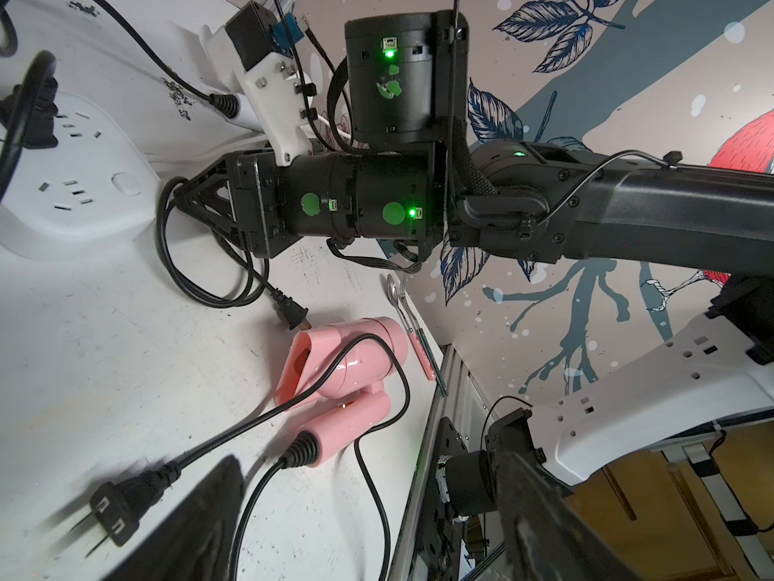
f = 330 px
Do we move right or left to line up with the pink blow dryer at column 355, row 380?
left
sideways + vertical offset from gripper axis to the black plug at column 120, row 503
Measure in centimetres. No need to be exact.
12 centimetres left / 8 centimetres down
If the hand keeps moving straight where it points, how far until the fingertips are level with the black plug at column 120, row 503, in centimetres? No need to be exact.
about 4 centimetres
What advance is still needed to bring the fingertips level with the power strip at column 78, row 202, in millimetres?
about 133 millimetres
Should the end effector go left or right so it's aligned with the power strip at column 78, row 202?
left
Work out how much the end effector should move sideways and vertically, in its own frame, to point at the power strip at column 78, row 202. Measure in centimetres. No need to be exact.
17 centimetres left / 4 centimetres up
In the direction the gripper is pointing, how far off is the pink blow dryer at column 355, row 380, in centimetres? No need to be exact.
about 17 centimetres
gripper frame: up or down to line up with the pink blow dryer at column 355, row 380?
down
